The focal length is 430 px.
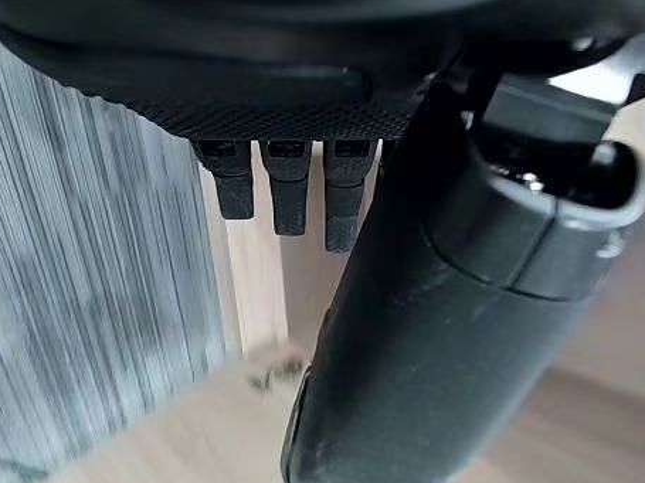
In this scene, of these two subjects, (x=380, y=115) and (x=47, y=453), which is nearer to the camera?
(x=380, y=115)

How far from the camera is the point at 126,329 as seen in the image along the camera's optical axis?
2.284ft

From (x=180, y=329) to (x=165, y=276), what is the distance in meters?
0.104

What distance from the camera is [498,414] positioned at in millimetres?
70

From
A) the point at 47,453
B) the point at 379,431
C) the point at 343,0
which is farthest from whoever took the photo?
the point at 47,453

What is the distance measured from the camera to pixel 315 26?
1.93 inches

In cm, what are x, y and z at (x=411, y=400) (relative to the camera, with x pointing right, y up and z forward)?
(1.4, -2.5, 6.9)

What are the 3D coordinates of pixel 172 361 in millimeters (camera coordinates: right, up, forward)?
(-268, -214, 760)

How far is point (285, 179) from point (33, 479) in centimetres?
74.9

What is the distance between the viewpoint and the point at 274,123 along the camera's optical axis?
0.227ft

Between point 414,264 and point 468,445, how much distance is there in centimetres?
3.4

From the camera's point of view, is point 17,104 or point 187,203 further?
point 187,203

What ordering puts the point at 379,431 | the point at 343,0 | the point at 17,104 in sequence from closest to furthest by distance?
the point at 343,0
the point at 379,431
the point at 17,104

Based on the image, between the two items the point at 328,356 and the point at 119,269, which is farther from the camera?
the point at 119,269

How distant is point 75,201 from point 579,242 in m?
0.676

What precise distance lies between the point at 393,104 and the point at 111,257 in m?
0.686

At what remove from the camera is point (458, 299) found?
6.2 cm

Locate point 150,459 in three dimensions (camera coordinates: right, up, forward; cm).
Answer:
(-24.8, -31.6, 61.9)

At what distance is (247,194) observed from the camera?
160 millimetres

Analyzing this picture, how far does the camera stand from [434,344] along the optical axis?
64 mm

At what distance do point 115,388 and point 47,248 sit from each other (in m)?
0.259

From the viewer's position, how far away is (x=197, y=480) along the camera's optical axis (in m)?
0.572

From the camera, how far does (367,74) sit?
5.4cm
